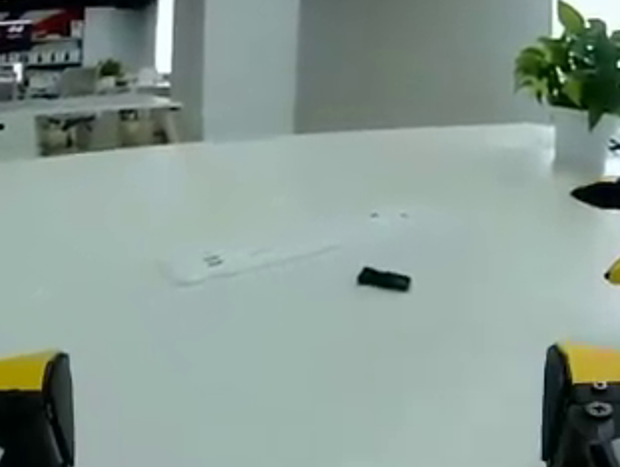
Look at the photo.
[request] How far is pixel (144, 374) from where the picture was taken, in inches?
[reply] around 8.2 inches
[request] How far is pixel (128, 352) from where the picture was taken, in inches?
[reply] around 8.8 inches
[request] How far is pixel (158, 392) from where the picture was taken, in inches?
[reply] around 7.8 inches
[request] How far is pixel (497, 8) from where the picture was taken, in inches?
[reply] around 84.5 inches
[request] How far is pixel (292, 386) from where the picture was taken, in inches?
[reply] around 8.4 inches
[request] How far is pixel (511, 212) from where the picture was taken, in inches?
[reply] around 19.1 inches
